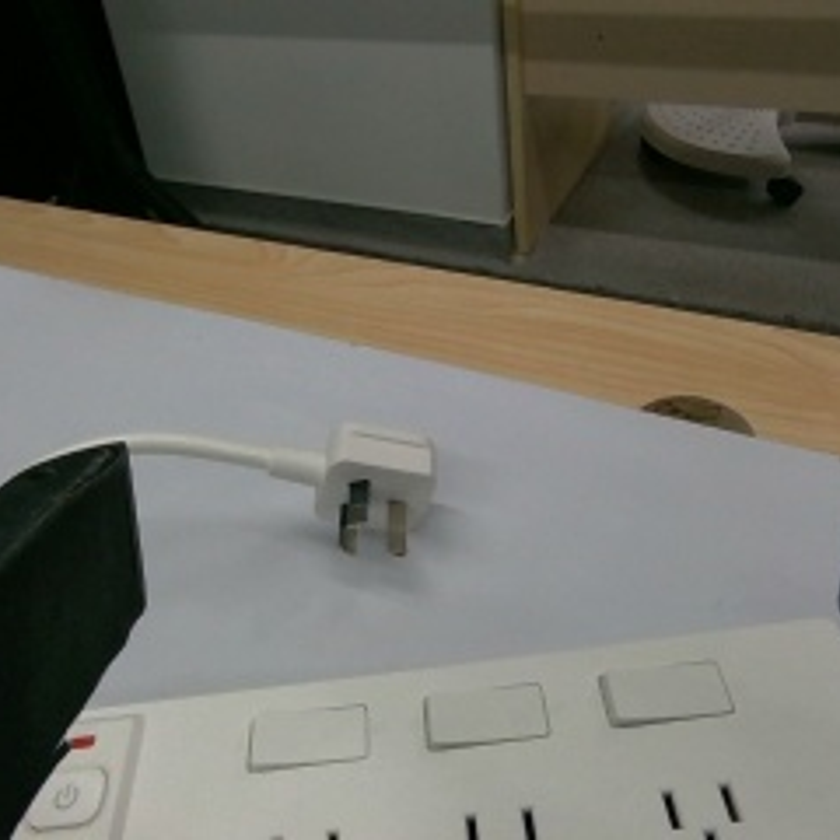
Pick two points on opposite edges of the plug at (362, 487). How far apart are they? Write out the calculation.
Actual size: about 3.6 cm
Edge pixels: (324, 478), (429, 505)
Size in pixels = sqrt((429 - 324)^2 + (505 - 478)^2) = 108 px
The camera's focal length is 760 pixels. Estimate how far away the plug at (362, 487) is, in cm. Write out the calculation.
Depth = focal length * actual size / size in pixels = 760 * 3.6 / 108 = 25.3 cm
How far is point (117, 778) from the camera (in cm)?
18.5
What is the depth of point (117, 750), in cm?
18.9
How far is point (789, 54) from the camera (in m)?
1.177
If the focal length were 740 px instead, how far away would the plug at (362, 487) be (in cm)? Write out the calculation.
Depth = focal length * actual size / size in pixels = 740 * 3.6 / 108 = 24.7 cm
